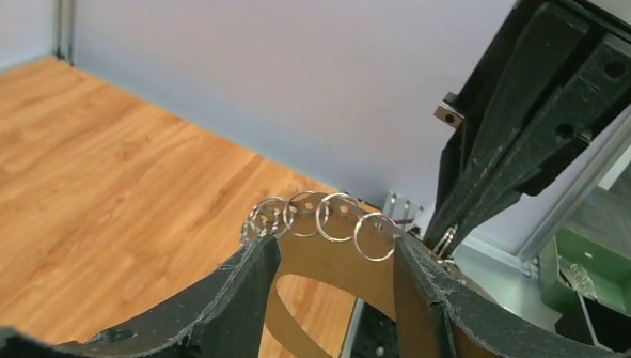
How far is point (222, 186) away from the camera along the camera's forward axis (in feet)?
2.541

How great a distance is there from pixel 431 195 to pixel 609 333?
38.3cm

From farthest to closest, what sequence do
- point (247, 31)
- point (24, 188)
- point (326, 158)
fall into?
point (326, 158)
point (247, 31)
point (24, 188)

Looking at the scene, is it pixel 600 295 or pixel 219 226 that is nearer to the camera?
pixel 219 226

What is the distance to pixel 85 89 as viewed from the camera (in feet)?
2.844

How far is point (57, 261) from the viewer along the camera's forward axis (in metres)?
0.558

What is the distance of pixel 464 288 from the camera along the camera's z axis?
103mm

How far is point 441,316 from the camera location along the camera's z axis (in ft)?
0.287

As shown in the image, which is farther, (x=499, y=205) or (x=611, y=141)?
(x=611, y=141)

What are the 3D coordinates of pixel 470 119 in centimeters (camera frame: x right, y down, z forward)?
(8.4, -3.2, 24.7)

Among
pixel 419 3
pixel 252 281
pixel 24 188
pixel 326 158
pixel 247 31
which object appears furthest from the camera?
pixel 326 158

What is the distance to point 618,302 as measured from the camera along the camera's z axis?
2.851ft

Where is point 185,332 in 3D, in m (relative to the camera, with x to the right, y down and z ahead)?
(-0.021, 0.025, 0.075)

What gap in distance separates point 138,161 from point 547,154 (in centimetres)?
67.1

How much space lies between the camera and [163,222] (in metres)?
0.667

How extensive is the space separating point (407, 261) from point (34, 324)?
1.644 ft

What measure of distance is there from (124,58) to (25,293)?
574mm

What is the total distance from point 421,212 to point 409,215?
0.036 meters

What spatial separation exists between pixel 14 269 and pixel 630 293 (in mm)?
1031

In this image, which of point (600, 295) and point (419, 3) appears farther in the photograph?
point (600, 295)

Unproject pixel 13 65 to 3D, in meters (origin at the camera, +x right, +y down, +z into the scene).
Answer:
(-0.543, -0.203, 0.850)

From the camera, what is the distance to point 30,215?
599 millimetres

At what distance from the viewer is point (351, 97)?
85.5cm
